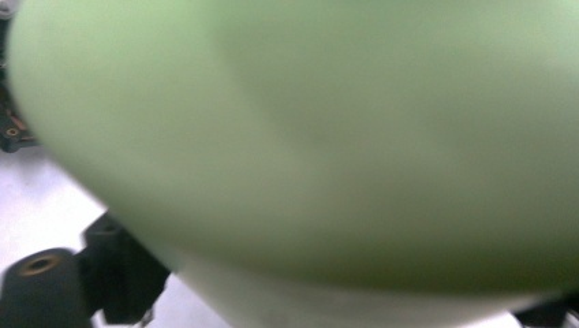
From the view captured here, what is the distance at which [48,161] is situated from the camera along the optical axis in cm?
25.2

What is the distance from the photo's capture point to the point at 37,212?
0.729ft

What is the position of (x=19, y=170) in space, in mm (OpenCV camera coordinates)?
(-226, 6, 247)

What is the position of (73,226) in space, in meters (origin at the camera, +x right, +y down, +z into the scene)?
(-0.158, 0.046, 0.215)

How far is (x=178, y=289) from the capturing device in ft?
0.61

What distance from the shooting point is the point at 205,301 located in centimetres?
18.1

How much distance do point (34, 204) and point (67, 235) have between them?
0.05 m

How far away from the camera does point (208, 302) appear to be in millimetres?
180

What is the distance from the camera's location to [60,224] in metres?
0.22

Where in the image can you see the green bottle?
[321, 137]

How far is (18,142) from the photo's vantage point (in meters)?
0.20

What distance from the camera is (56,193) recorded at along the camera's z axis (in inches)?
9.14

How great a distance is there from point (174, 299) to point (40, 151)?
19.2 centimetres
